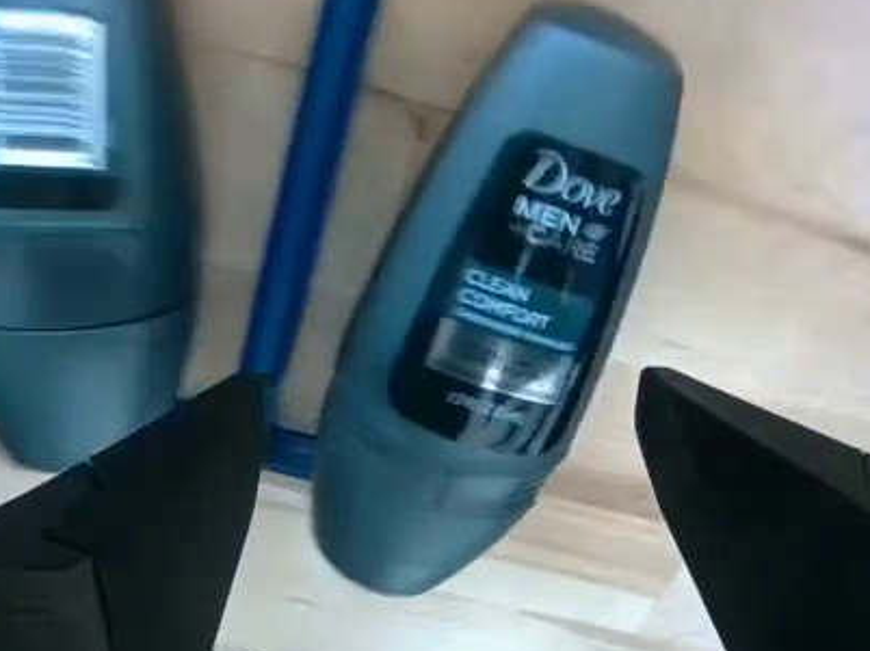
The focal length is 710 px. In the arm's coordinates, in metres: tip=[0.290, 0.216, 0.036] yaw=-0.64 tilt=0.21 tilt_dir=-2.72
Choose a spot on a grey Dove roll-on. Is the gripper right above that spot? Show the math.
Grey Dove roll-on: pixel (494, 293)
Going straight down, the gripper lands at: (470, 373)
Gap right in the picture ≈ 0.004 m
Gap up in the picture ≈ 0.013 m
Picture right, in the arm's axes = (cos(yaw), sin(yaw)) = (cos(-0.64), sin(-0.64)) = (0.802, -0.597)
Picture up, in the arm's axes = (-sin(yaw), cos(yaw)) = (0.597, 0.802)
Move = gap right * picture right + gap up * picture up = 0.004 * (0.802, -0.597) + 0.013 * (0.597, 0.802) = (0.011, 0.008) m
Target = tip + move = (0.290, 0.216) + (0.011, 0.008) = (0.301, 0.224) m
Distance to move = sqrt(0.011^2 + 0.008^2) = 0.014 m
Lined up (within 0.02 m)? 0.014 < 0.02, so yes
